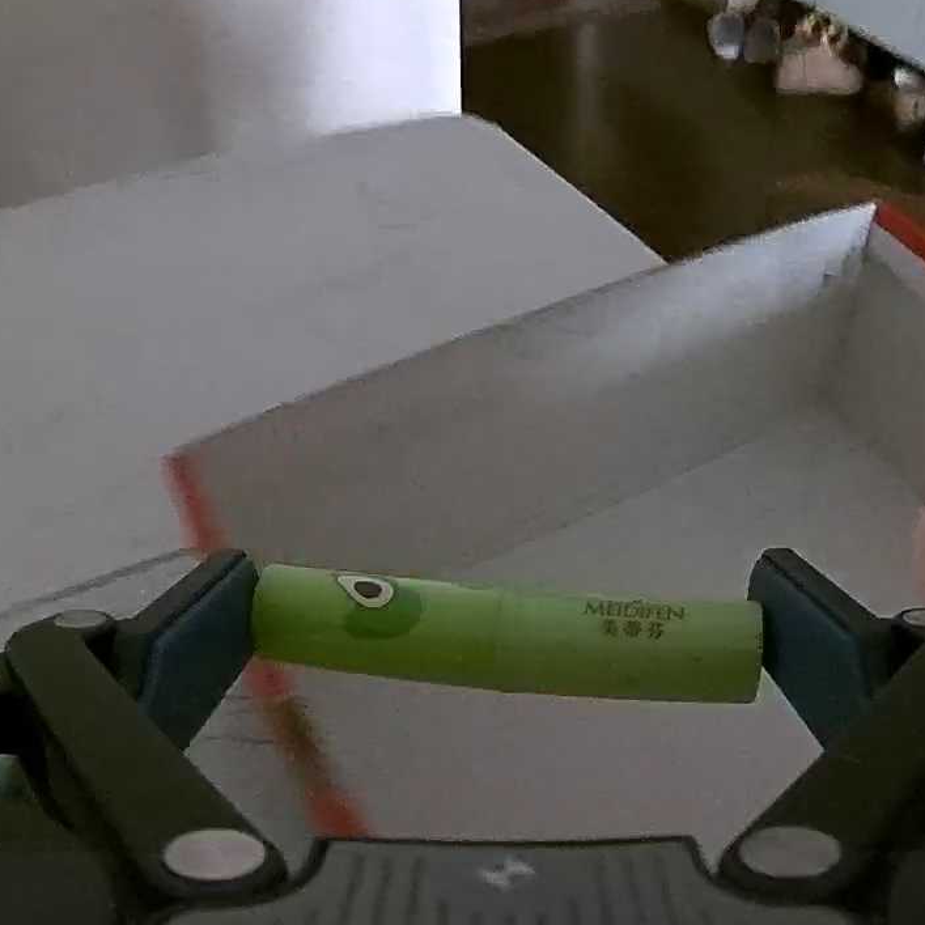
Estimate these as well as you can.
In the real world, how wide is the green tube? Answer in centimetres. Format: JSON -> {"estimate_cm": 1.3}
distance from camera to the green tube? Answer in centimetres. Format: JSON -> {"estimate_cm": 12.2}
